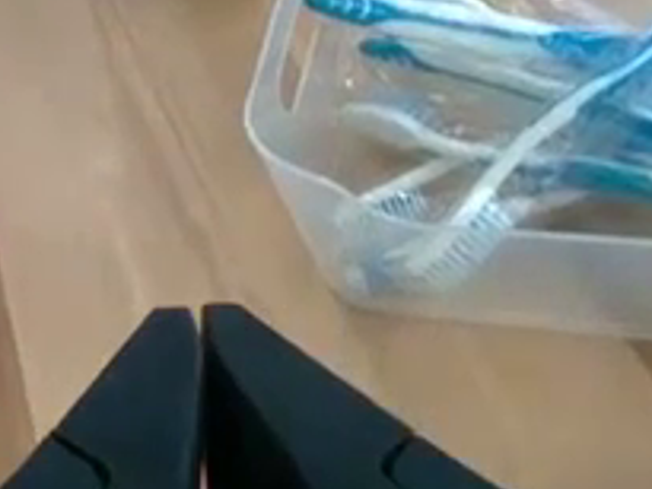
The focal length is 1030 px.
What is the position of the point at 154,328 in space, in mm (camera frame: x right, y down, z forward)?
(-16, 8, 98)

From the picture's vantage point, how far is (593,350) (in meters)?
0.326

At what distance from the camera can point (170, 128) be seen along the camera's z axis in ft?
1.310

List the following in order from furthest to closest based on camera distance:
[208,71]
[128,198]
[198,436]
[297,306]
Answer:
[208,71]
[128,198]
[297,306]
[198,436]

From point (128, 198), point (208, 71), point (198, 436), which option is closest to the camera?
point (198, 436)

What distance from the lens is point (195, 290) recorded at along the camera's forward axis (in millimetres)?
355

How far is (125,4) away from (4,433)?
20.4 cm

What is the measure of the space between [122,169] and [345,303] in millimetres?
105

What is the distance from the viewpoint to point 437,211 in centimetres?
33.6

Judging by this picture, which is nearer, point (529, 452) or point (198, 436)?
point (198, 436)

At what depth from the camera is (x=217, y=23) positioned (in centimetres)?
43.0

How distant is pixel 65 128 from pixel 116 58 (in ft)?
0.134

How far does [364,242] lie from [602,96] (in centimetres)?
8.0

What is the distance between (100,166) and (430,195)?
13.1 centimetres

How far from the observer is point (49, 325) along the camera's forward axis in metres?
0.355

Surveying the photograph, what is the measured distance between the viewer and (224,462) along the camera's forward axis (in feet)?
0.292

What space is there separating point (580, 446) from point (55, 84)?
24.7 centimetres

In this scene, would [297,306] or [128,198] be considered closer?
[297,306]

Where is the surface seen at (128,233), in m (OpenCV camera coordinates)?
(-0.072, -0.004, 0.373)

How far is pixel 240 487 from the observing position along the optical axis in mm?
85

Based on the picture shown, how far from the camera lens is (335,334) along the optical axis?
0.339 meters

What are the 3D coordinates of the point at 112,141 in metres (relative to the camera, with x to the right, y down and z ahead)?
(-0.084, -0.041, 0.401)
